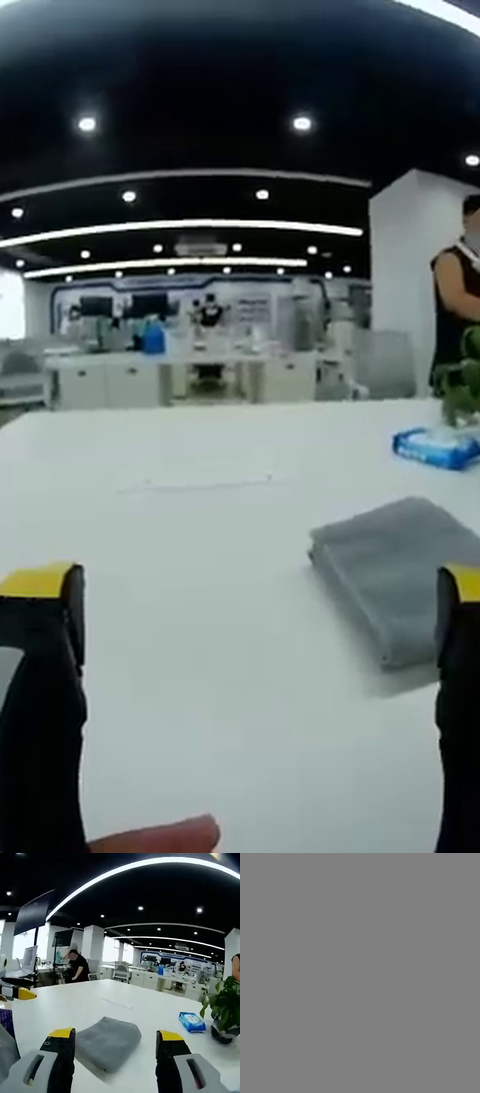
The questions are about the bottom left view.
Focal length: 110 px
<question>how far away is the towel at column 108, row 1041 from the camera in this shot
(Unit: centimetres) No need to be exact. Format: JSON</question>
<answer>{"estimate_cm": 25}</answer>
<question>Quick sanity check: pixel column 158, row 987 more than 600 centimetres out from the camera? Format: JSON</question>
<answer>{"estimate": false}</answer>
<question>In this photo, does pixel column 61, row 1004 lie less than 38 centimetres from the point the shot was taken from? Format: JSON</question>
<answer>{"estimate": false}</answer>
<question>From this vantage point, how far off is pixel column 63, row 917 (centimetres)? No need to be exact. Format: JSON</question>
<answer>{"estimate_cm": 330}</answer>
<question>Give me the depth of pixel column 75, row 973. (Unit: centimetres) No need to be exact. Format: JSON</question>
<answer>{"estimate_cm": 209}</answer>
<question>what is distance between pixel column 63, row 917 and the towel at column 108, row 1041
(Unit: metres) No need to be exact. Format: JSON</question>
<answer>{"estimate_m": 4.45}</answer>
